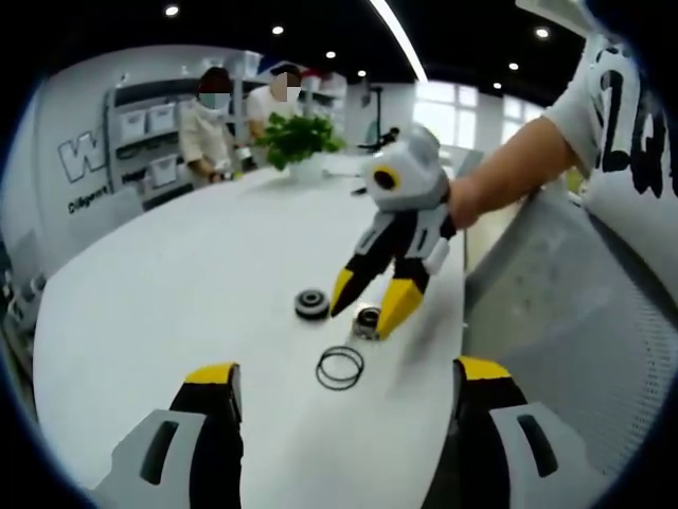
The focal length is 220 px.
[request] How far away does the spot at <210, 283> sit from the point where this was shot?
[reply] Relative to the camera, the spot at <210, 283> sits at a depth of 0.32 metres.
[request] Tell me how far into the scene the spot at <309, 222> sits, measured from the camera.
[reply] In camera coordinates, the spot at <309, 222> has a depth of 0.52 metres.
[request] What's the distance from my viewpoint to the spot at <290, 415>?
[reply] The camera is separated from the spot at <290, 415> by 0.16 metres.
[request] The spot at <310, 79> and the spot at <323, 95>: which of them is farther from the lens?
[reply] Between the spot at <323, 95> and the spot at <310, 79>, the one that lies farther from the camera is the spot at <323, 95>.
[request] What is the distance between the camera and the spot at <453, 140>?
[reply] The picture puts the spot at <453, 140> at a depth of 3.82 metres.
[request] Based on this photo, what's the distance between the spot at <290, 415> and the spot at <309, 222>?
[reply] The distance from the spot at <290, 415> to the spot at <309, 222> is 0.43 metres.
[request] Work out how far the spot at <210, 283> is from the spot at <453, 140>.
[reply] Straight-line distance, the spot at <210, 283> to the spot at <453, 140>: 5.00 metres.
